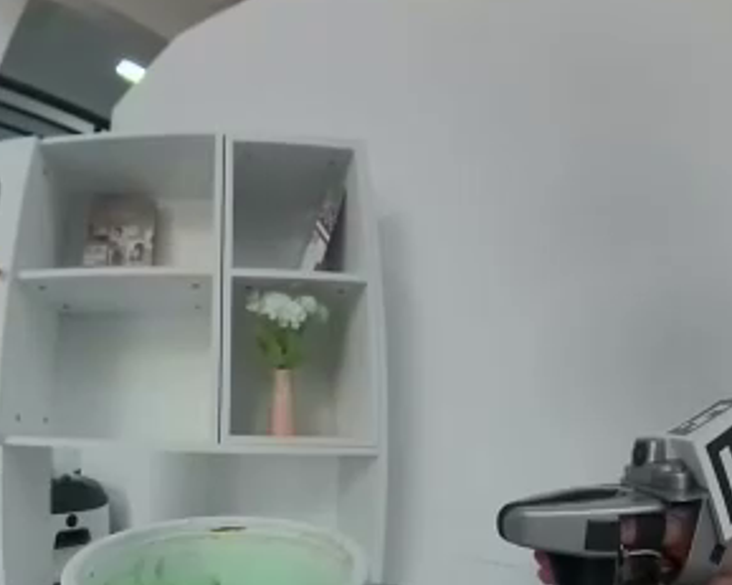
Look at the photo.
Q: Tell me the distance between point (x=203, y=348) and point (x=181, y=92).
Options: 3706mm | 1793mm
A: 1793mm
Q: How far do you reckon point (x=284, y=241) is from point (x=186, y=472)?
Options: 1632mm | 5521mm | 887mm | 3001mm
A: 887mm
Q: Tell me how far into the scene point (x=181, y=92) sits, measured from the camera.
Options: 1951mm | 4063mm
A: 1951mm
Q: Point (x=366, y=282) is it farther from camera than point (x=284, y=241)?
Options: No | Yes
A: No
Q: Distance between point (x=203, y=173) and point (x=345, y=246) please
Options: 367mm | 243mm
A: 367mm
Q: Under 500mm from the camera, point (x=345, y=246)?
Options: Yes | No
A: No
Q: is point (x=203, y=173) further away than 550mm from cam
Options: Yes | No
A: Yes
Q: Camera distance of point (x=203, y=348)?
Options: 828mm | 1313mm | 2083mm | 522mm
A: 828mm
